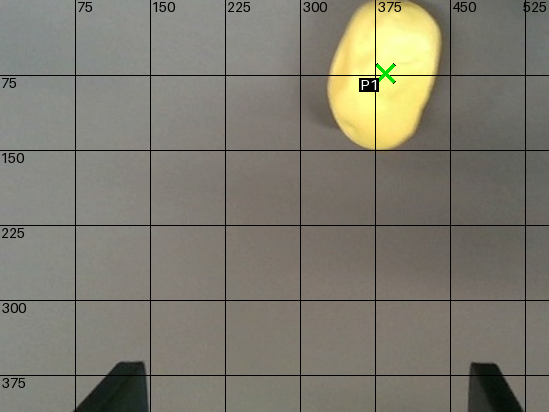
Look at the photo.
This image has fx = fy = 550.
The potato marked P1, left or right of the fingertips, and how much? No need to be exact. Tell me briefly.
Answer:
Best guess: 0.03 m right.
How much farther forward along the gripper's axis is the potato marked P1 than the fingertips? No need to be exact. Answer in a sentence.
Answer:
That'd be 0.13 m.
